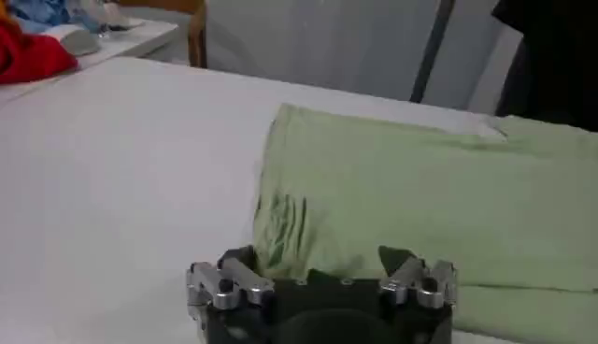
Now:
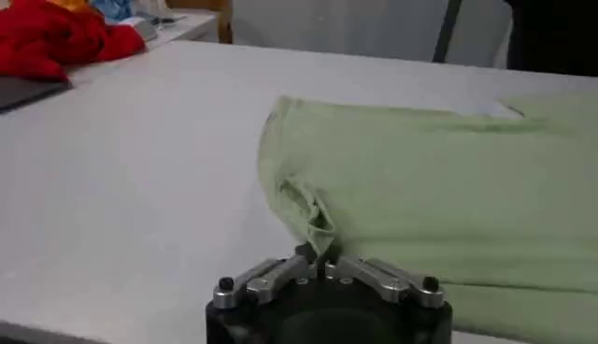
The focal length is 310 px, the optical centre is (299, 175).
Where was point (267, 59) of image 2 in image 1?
[226, 102]
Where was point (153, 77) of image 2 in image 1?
[67, 117]
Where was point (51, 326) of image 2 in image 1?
out of view
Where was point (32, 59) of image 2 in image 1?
out of view
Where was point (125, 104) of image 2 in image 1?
[6, 162]
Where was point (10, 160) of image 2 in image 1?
out of view
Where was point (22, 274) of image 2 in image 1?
out of view
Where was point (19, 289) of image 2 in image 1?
out of view
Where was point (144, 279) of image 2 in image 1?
out of view
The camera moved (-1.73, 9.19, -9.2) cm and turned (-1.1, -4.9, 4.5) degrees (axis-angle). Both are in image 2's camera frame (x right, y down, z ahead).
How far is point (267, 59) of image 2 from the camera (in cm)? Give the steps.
In image 1: (226, 102)
Lens distortion: small
Corrected for the turn = (226, 102) rotated by (1.1, 4.9, -4.5) degrees = (248, 102)
Shift in y = 102 − 59 = 43 px
Pixels from centre = 102 − 175 = -73 px
Depth = (focal length × move down − pixels from centre × move ahead) / shift = (310 × 9.19 − (-73) × (-9.2)) / 43 = (2848.9 − 671.6) / 43 = 2177.3 / 43 = 50.6 cm
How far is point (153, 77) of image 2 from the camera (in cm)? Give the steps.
In image 1: (67, 117)
Lens distortion: small
Corrected for the turn = (67, 117) rotated by (1.1, 4.9, -4.5) degrees = (102, 131)
Shift in y = 131 − 77 = 54 px
Pixels from centre = 131 − 175 = -44 px
Depth = (focal length × move down − pixels from centre × move ahead) / shift = (310 × 9.19 − (-44) × (-9.2)) / 54 = (2848.9 − 404.8) / 54 = 2444.1 / 54 = 45.3 cm
